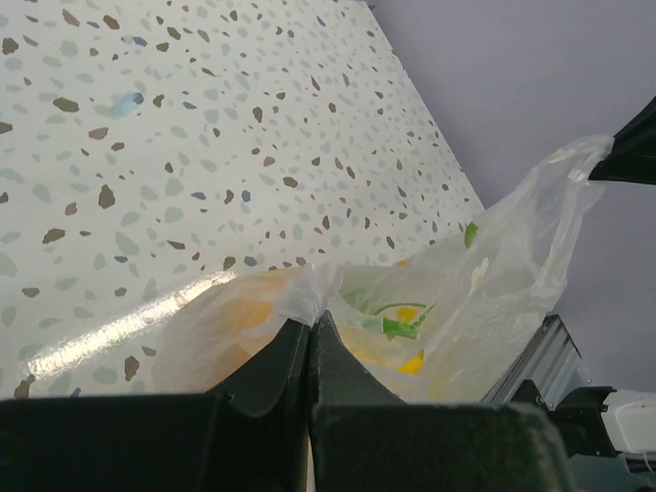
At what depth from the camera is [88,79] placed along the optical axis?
1.351 ft

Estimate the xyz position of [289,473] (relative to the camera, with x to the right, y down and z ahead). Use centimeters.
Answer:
(-0.7, 3.7, 6.5)

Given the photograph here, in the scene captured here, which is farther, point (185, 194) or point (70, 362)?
point (185, 194)

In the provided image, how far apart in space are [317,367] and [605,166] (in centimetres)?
37.3

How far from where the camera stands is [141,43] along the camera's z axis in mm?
464

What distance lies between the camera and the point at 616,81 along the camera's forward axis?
2.023ft

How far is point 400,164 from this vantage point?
676 mm

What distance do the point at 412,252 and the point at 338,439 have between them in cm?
59.8

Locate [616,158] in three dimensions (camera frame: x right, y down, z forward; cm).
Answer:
(24.9, -8.0, 34.8)

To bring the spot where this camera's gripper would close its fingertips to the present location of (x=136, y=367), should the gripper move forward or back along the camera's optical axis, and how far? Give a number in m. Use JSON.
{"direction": "forward", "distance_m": 0.202}

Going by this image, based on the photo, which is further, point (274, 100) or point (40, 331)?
point (274, 100)

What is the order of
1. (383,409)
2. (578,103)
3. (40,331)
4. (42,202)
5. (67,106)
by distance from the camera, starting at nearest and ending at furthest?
(383,409) → (40,331) → (42,202) → (67,106) → (578,103)

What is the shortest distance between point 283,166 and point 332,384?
1.546ft

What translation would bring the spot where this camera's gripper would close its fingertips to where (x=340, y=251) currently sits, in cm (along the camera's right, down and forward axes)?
(1.6, -2.1, 38.6)

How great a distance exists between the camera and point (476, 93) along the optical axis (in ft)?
2.498

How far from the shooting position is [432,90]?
0.815 m

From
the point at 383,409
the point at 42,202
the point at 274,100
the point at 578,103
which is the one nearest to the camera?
the point at 383,409

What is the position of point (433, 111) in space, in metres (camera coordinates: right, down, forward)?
(0.205, -0.287, 0.829)

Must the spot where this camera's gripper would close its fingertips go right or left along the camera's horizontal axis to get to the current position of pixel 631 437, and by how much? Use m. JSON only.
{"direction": "right", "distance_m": 0.355}

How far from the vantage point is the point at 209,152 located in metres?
0.468

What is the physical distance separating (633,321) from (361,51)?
27.36 inches

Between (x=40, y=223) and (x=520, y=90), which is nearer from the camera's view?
(x=40, y=223)

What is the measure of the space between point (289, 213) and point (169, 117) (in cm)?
17.6

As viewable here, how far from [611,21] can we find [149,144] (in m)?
0.682

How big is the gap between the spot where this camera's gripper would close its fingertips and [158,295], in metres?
0.284

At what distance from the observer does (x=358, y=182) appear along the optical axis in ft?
1.965

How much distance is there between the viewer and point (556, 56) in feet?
2.155
